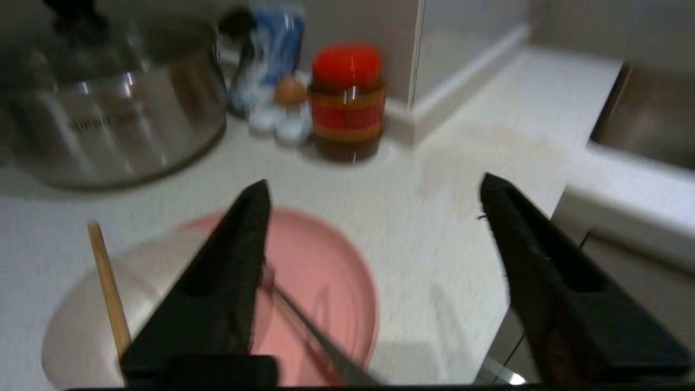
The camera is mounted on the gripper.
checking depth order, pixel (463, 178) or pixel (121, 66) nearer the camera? Pixel (463, 178).
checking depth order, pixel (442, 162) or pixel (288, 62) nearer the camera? Pixel (442, 162).
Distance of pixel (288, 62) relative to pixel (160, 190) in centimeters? 24.5 cm.
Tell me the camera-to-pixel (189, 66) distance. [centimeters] 37.4 cm.
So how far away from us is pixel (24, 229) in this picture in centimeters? 36.1 cm.
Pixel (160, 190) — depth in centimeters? 40.7 cm.
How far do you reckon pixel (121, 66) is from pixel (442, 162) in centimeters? 46.4 cm.
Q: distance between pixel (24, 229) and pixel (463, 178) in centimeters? 47.3 cm.
